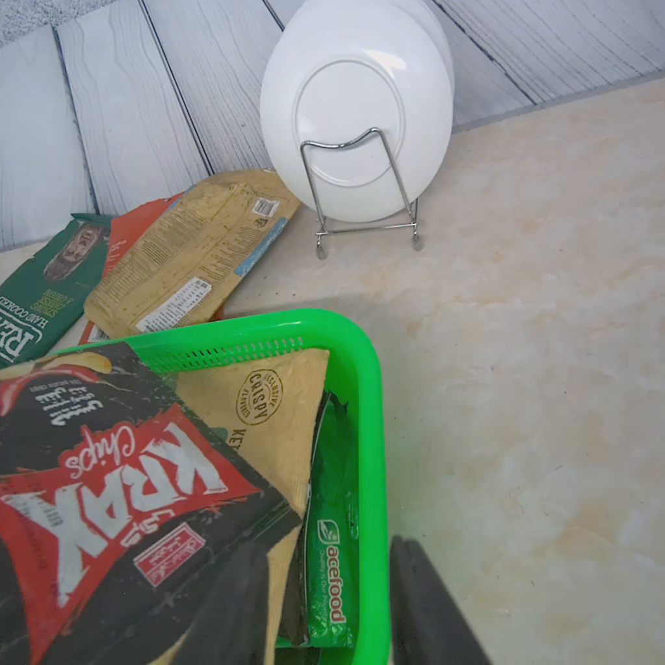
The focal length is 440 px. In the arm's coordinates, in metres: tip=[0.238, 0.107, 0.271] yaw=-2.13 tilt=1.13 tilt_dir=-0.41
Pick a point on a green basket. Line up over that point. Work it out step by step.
Green basket: pixel (249, 338)
Going straight down, the gripper lands at: (450, 621)
Error right in the image ≈ -0.131 m
Error up in the image ≈ 0.181 m
Image right, in the arm's axes = (cos(yaw), sin(yaw)) = (cos(-2.13), sin(-2.13)) = (-0.531, -0.848)
Image up, in the arm's axes = (-sin(yaw), cos(yaw)) = (0.848, -0.531)
Move = error right · image right + error up · image up = -0.131 · (-0.531, -0.848) + 0.181 · (0.848, -0.531) = (0.223, 0.015) m
Target = tip + move = (0.238, 0.107) + (0.223, 0.015) = (0.461, 0.122) m
Distance to move = √(0.223² + 0.015²) = 0.224 m
Already lined up (within 0.02 m)? 0.224 ≥ 0.02, so no
